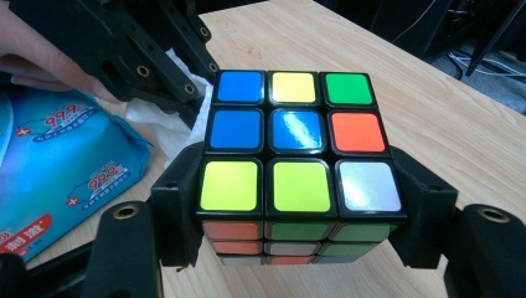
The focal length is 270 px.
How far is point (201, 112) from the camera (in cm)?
13.1
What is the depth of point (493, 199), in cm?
22.6
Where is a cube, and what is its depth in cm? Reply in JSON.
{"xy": [298, 149], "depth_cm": 7.2}
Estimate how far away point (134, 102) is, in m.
0.133
